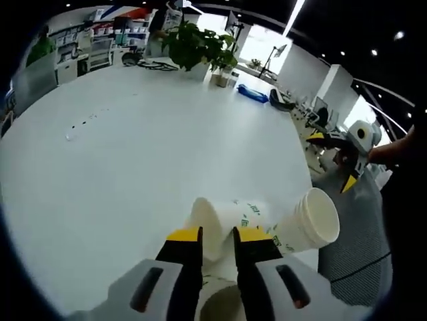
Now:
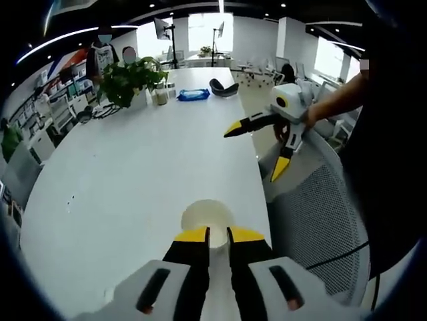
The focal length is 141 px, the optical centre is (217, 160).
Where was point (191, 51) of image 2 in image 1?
[240, 58]
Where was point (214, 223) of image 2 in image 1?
[319, 213]
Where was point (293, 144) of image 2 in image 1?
[359, 170]
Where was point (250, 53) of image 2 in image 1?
[293, 84]
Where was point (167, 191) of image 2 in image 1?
[230, 168]
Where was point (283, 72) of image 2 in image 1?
[318, 114]
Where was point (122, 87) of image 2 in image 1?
[195, 47]
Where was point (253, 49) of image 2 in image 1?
[297, 81]
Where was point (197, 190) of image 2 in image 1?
[263, 181]
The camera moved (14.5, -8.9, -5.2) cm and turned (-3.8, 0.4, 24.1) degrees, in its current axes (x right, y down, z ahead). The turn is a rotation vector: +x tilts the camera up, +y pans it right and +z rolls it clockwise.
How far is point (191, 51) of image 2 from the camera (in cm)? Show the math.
Match in image 1: (240, 58)
Lens distortion: too large to triangulate
Estimated depth ≈ 398.8 cm
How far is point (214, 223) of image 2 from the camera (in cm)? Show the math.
Match in image 1: (319, 213)
Lens distortion: too large to triangulate
Estimated depth ≈ 18.7 cm
